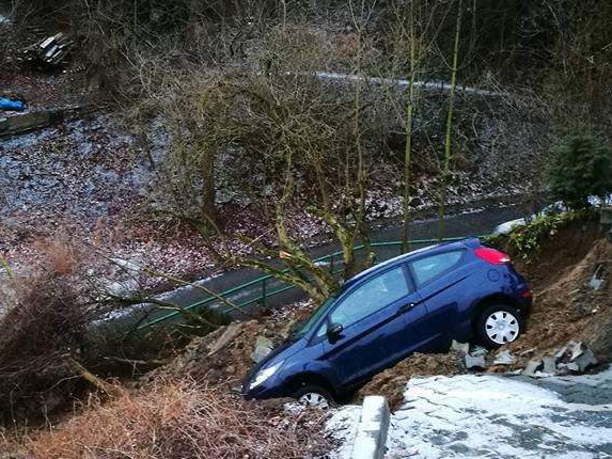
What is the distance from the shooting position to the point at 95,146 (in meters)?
23.9

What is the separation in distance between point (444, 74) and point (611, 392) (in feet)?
61.1

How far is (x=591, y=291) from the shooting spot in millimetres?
9691

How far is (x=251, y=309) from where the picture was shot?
15.2 meters

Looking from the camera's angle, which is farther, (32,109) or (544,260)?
(32,109)

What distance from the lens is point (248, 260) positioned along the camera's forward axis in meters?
13.1

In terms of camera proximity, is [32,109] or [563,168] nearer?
[563,168]

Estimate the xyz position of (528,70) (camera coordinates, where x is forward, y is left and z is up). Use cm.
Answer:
(2524, -727, 525)

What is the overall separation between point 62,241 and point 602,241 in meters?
8.35

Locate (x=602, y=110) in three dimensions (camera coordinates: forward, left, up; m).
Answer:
(17.72, -6.75, 2.74)

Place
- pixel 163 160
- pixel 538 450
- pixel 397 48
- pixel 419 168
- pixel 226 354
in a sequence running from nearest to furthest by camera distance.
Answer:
pixel 538 450
pixel 226 354
pixel 397 48
pixel 163 160
pixel 419 168

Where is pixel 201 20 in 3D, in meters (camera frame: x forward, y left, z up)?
(24.67, 3.55, 7.08)

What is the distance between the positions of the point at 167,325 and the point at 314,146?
4629 mm

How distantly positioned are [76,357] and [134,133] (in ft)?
33.8

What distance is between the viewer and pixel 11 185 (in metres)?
21.6

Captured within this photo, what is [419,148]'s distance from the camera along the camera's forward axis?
23327 millimetres

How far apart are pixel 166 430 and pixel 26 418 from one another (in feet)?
19.8

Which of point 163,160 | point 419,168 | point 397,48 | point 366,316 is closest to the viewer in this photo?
point 366,316

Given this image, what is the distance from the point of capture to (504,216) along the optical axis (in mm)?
21141

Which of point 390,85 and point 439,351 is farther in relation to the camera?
point 390,85

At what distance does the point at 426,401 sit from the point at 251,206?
576 inches

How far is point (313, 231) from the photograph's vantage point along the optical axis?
67.6 feet

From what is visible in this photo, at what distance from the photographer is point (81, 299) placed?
12.4 m
